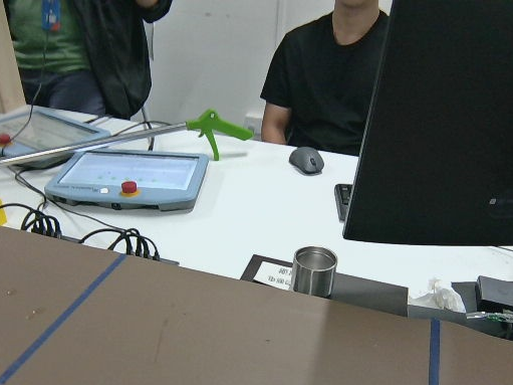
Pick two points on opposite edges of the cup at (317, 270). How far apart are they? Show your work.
Physical span ≈ 5.4 cm
Edges: (292, 266), (334, 274)
Apparent span = √((334 - 292)² + (274 - 266)²) = 43 px
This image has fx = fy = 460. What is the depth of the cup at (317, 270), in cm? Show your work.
Distance = focal length · physical span / apparent span = 460 · 5.4 / 43 = 57.8 cm
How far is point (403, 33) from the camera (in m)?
0.450
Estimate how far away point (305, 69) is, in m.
1.347
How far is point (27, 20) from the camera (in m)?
1.456
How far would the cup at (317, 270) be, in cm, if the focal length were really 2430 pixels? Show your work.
Distance = focal length · physical span / apparent span = 2430 · 5.4 / 43 = 305.2 cm
